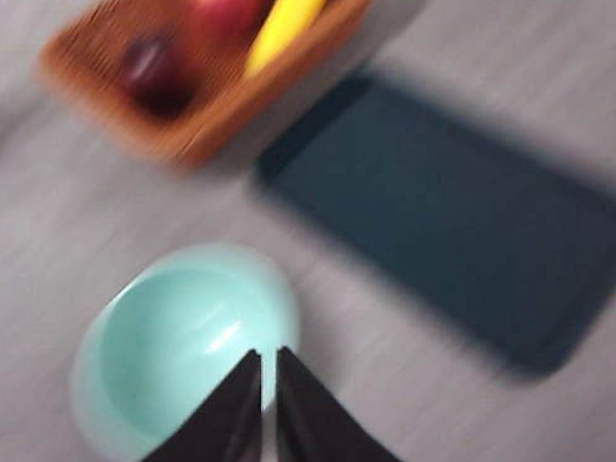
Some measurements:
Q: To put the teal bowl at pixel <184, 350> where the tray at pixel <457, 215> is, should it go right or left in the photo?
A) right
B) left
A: A) right
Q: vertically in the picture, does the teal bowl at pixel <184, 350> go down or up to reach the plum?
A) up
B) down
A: A) up
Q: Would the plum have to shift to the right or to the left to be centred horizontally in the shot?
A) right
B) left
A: A) right
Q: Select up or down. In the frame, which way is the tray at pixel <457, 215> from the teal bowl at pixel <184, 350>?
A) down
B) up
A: B) up
